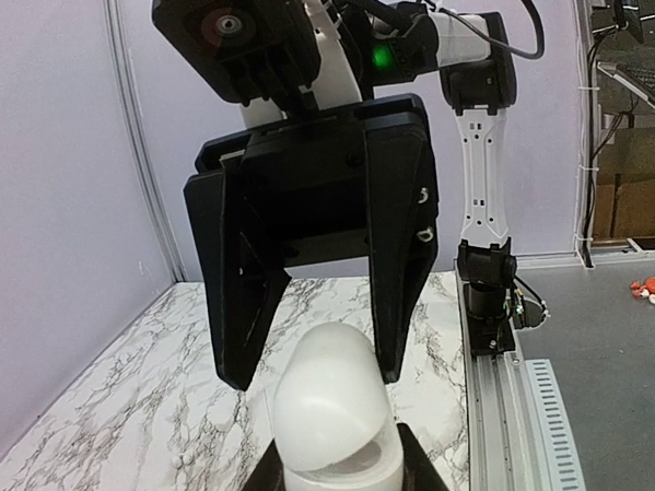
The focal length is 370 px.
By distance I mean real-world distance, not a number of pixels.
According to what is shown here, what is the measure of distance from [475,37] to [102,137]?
796mm

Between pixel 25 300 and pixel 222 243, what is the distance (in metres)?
0.677

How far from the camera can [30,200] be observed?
1.810ft

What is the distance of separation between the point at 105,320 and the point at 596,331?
961mm

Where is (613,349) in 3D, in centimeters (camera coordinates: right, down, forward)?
(42.5, 15.5, 41.9)

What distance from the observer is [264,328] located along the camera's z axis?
0.454ft

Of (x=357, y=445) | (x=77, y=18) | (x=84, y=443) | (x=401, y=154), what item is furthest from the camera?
(x=77, y=18)

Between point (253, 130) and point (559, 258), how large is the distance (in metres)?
0.746

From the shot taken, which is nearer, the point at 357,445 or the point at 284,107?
the point at 357,445

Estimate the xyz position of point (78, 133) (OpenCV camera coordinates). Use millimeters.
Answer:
(-552, -245, 664)

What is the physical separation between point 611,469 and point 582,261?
495mm

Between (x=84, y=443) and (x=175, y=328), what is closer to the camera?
(x=84, y=443)

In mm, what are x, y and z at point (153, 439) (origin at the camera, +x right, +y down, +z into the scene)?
(-252, 276, 441)

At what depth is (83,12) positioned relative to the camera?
624 millimetres

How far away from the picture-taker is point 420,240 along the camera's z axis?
0.143 metres

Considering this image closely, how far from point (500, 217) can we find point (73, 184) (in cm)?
80.9

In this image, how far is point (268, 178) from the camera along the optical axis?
0.457ft

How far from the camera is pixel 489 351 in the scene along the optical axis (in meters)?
0.490

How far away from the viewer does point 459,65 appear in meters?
0.400

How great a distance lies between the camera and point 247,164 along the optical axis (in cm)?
13.6

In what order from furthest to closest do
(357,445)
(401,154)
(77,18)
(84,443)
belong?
(77,18), (84,443), (401,154), (357,445)

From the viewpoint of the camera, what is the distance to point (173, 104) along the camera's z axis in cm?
79.0

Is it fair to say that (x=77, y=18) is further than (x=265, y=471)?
Yes
